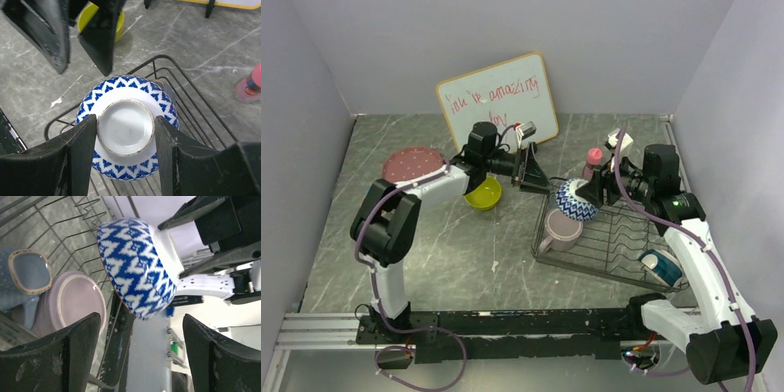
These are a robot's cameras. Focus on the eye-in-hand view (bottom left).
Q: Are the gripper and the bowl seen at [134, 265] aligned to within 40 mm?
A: yep
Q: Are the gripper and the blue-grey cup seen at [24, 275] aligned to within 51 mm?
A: nope
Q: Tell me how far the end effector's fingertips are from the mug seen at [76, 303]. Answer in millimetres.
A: 111 mm
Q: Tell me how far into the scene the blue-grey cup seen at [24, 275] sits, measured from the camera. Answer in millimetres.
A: 159 mm
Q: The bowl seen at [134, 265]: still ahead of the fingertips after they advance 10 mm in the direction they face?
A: yep
